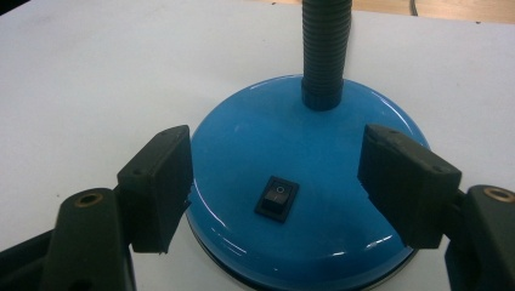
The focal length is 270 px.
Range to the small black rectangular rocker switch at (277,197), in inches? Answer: The camera is 5.0 inches from the small black rectangular rocker switch at (277,197).
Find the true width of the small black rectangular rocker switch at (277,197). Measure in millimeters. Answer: 15 millimeters wide.
